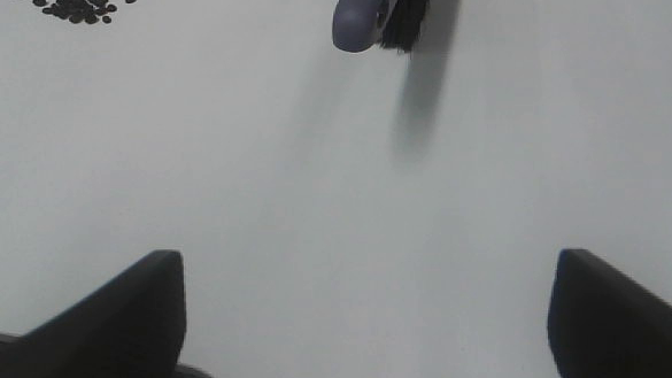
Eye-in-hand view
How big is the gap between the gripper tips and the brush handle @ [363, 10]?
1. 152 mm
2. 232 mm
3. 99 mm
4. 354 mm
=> 2
